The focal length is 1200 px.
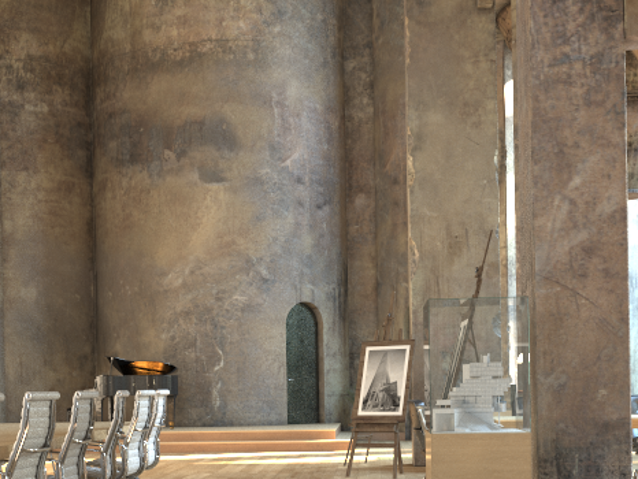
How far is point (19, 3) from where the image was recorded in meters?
23.2

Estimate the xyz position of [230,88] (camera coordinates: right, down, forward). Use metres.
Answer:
(-1.63, -2.74, 22.43)

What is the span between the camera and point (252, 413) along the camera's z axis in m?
21.8

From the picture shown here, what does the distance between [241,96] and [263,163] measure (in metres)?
1.28

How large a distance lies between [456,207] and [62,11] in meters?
11.5

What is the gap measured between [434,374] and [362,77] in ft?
101

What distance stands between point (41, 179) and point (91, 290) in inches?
95.0

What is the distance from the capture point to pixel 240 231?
72.6 feet

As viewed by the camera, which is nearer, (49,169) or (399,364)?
(399,364)

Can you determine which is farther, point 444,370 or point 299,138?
point 444,370

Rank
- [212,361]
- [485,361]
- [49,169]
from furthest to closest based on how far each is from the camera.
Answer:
1. [485,361]
2. [49,169]
3. [212,361]

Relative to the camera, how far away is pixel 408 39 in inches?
619

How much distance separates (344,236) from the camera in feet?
78.0

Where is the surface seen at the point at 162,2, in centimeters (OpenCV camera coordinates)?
(-292, -435, 2275)

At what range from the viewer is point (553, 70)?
8.53m

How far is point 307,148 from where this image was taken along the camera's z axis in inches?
904

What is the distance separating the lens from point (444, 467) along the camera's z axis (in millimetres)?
7327

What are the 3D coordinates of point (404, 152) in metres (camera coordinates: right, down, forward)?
(1.56, -1.58, 23.03)

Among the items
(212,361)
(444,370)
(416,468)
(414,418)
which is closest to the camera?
(414,418)

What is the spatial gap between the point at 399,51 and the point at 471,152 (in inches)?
323

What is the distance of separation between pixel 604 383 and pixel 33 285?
1618 cm

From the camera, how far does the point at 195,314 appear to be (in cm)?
2192

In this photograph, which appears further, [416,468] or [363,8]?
[363,8]
